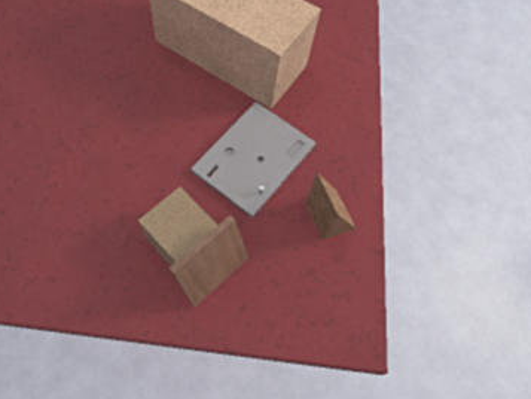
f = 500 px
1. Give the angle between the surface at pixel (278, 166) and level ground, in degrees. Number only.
0
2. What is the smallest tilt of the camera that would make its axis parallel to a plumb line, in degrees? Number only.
24
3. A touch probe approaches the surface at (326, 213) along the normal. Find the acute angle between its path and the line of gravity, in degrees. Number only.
90
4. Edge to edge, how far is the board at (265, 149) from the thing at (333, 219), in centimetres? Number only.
4.0
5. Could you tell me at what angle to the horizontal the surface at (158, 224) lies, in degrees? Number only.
0
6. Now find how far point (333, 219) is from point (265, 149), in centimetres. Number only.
16.1
